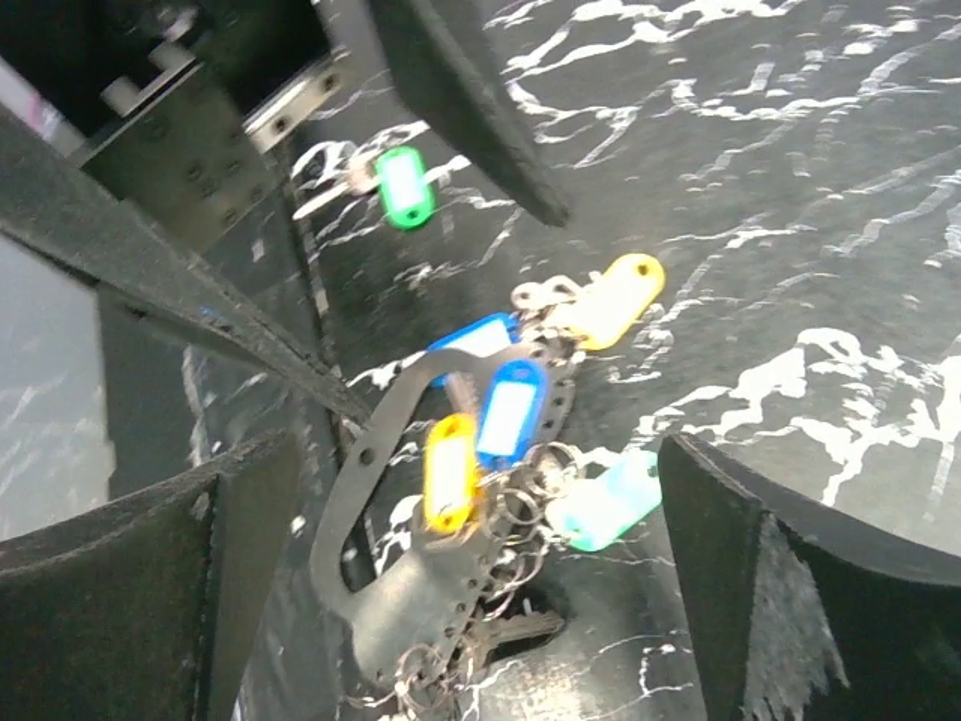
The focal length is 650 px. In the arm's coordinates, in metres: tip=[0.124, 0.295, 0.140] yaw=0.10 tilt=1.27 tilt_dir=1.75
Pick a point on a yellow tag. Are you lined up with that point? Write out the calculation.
Yellow tag: at (449, 499)
Where the gripper would land if it went straight down: (565, 524)
Gap right in the picture ≈ -0.045 m
Gap up in the picture ≈ 0.011 m
Picture right, in the arm's axes = (cos(yaw), sin(yaw)) = (cos(0.10), sin(0.10)) = (0.995, 0.100)
Picture up, in the arm's axes = (-sin(yaw), cos(yaw)) = (-0.100, 0.995)
Move = gap right × picture right + gap up × picture up = -0.045 × (0.995, 0.100) + 0.011 × (-0.100, 0.995) = (-0.046, 0.006) m
Target = tip + move = (0.124, 0.295) + (-0.046, 0.006) = (0.078, 0.301) m
Length of the move = √((-0.046)² + 0.006²) = 0.046 m
Lined up (within 0.02 m)? 0.046 ≥ 0.02, so no
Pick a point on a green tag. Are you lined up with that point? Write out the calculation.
Green tag: at (409, 203)
Where the gripper would land if it went straight down: (565, 524)
Gap right in the picture ≈ -0.070 m
Gap up in the picture ≈ 0.159 m
Picture right, in the arm's axes = (cos(yaw), sin(yaw)) = (cos(0.10), sin(0.10)) = (0.995, 0.100)
Picture up, in the arm's axes = (-sin(yaw), cos(yaw)) = (-0.100, 0.995)
Move = gap right × picture right + gap up × picture up = -0.070 × (0.995, 0.100) + 0.159 × (-0.100, 0.995) = (-0.086, 0.151) m
Target = tip + move = (0.124, 0.295) + (-0.086, 0.151) = (0.038, 0.446) m
Length of the move = √((-0.086)² + 0.151²) = 0.174 m
Lined up (within 0.02 m)? 0.174 ≥ 0.02, so no
